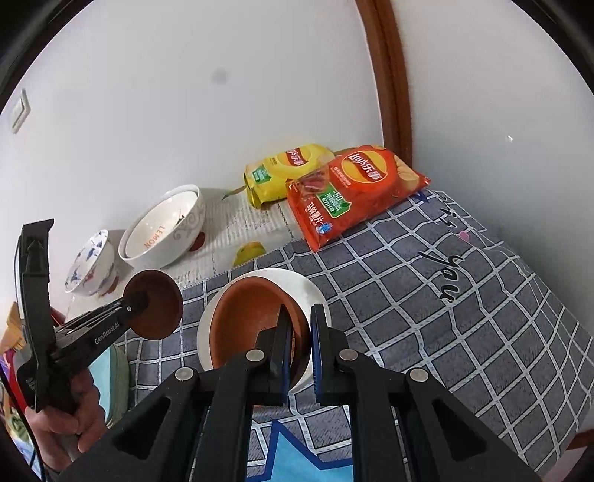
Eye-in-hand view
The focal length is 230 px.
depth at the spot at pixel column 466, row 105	256 millimeters
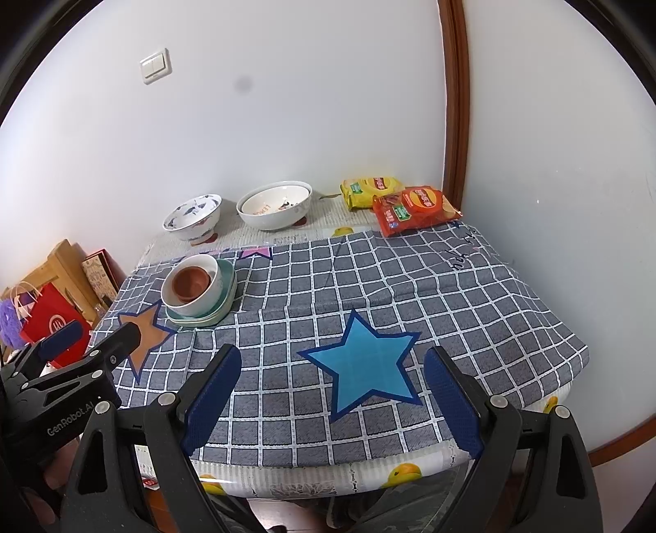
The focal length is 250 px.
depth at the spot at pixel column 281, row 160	642 millimeters
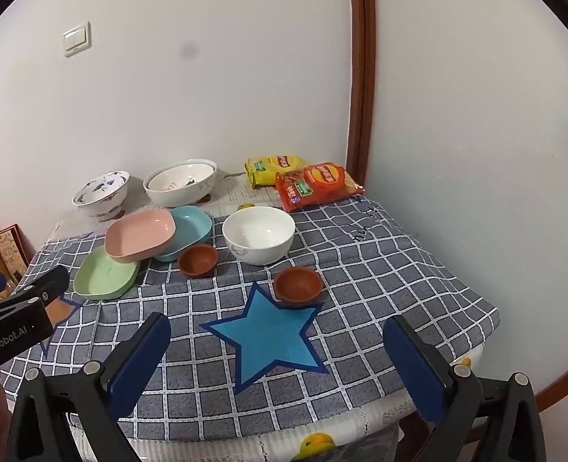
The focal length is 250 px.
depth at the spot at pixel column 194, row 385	252 millimeters
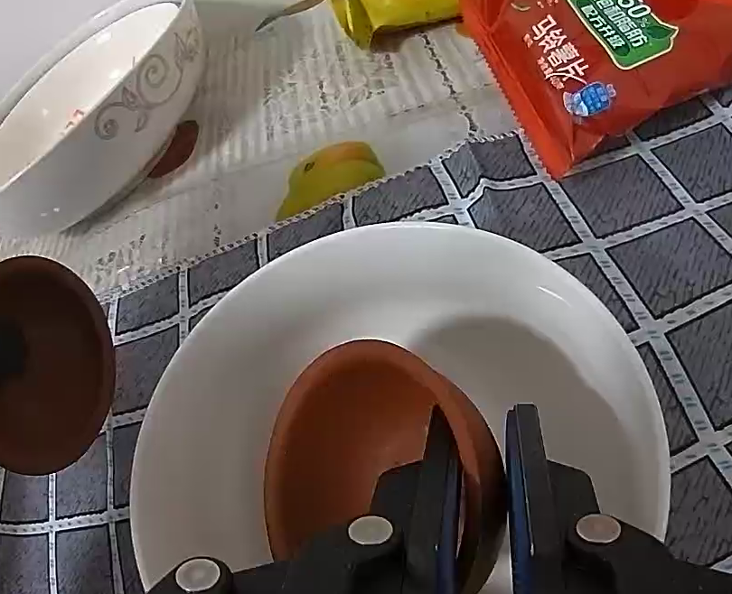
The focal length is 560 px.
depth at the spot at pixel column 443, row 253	137 millimeters
